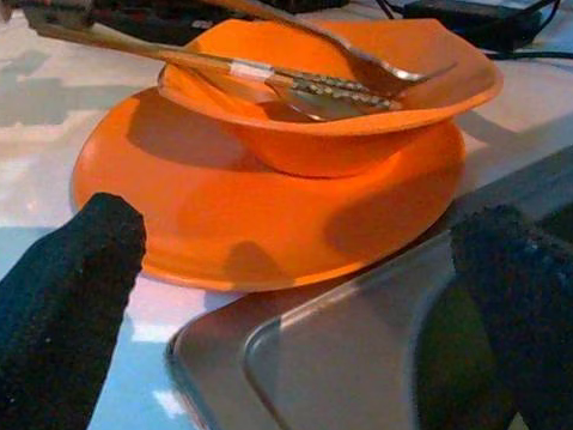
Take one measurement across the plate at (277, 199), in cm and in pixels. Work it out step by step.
Physical span ~ 19.3 cm
Opposite edges: (73, 177), (438, 217)
Span in pixels = sqrt((438 - 73)**2 + (217 - 177)**2) = 367 px
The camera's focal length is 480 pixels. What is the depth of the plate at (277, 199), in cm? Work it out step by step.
Depth = focal length * physical span / span in pixels = 480 * 19.3 / 367 = 25.2 cm
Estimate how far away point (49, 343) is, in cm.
6.4
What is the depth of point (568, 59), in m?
0.435
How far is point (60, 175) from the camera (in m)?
0.296
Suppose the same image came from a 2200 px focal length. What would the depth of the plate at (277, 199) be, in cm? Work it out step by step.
Depth = focal length * physical span / span in pixels = 2200 * 19.3 / 367 = 115.7 cm
